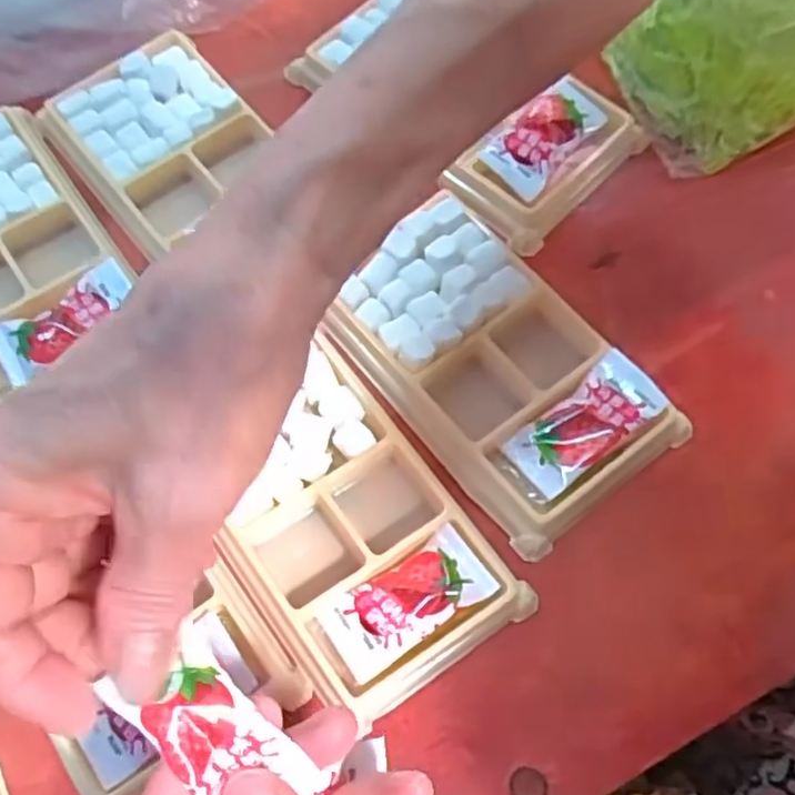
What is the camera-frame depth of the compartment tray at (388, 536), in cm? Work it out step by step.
Opposite edges: (311, 345), (530, 616)
Physical size across the view ~ 12.1 cm
Size in pixels = sqrt((530 - 311)**2 + (616 - 345)**2) = 348 px
Focal length ~ 740 px
Distance from the camera = focal length * physical size / size in pixels = 740 * 12.1 / 348 = 25.7 cm
